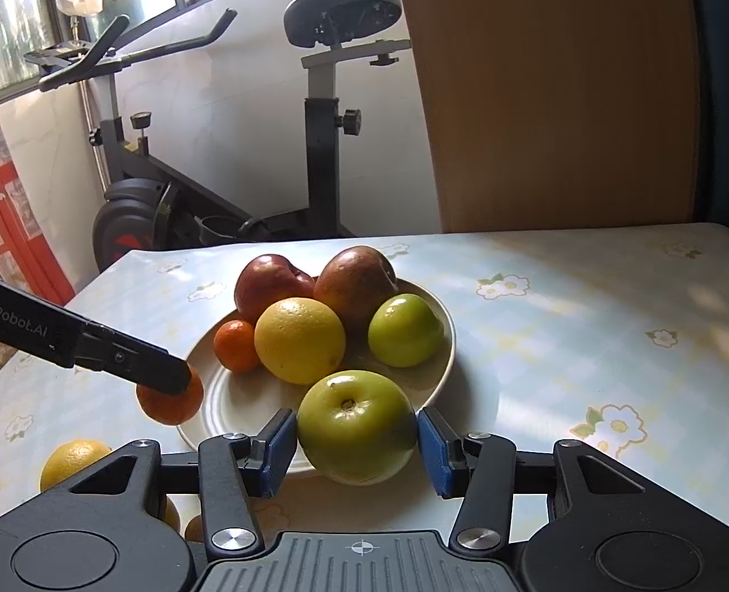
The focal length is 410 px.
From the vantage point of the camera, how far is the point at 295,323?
0.814 feet

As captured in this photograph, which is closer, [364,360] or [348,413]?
[348,413]

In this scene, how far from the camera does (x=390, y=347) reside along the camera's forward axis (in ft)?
0.82

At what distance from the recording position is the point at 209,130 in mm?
1108

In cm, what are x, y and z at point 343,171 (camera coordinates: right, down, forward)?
(-5.4, -33.2, 108.5)

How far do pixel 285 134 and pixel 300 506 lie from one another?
3.417 feet

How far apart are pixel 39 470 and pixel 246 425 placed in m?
0.20

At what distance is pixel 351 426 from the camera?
127mm

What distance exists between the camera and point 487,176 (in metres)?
0.43

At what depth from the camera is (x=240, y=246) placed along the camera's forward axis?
21.29 inches

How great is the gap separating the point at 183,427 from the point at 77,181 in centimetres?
130.8

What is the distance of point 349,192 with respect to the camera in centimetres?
111.6

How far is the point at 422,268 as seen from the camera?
1.264 feet

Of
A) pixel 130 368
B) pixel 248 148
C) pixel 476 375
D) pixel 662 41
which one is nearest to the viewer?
pixel 130 368

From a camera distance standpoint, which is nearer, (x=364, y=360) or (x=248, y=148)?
(x=364, y=360)

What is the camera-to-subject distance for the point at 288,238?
35.71 inches

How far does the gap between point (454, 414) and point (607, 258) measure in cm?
22.4

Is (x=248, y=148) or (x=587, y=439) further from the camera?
(x=248, y=148)

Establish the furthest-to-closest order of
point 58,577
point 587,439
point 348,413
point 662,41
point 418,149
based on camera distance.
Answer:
point 418,149 > point 662,41 > point 587,439 > point 348,413 > point 58,577

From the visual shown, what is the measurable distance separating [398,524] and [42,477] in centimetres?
21.4

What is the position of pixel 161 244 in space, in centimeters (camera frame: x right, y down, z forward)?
(-50.6, -13.5, 95.5)

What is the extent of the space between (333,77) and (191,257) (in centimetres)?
43.2

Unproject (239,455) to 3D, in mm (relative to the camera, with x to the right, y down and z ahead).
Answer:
(-32, 40, 97)
